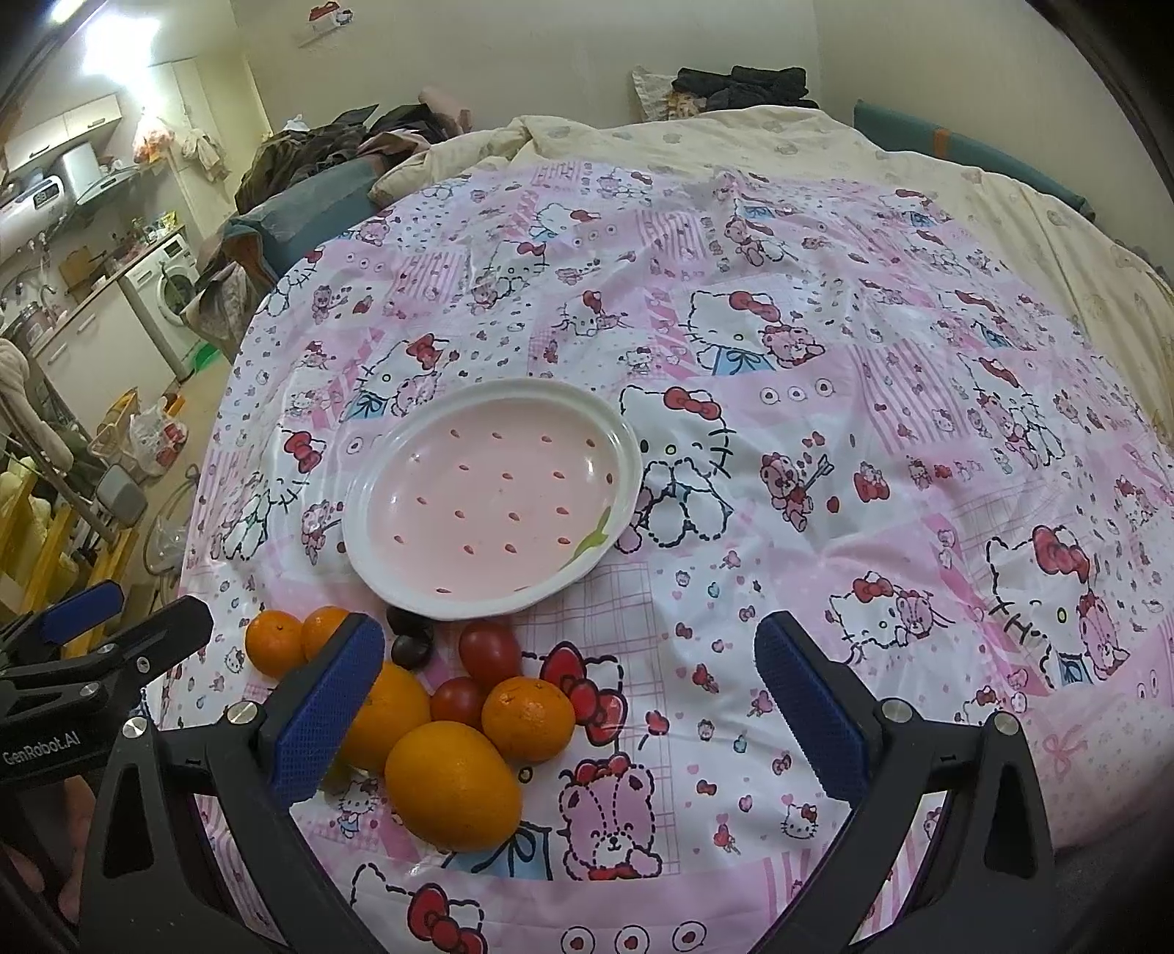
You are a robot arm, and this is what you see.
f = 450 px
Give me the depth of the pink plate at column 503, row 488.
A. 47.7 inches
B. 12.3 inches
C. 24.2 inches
B. 12.3 inches
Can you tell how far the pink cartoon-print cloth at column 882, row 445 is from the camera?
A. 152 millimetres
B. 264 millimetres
B. 264 millimetres
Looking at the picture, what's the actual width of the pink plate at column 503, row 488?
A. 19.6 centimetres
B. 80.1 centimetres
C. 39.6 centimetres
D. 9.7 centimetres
A. 19.6 centimetres
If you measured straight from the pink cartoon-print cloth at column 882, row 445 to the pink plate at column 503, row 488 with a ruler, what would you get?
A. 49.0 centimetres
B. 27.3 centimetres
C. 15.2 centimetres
B. 27.3 centimetres
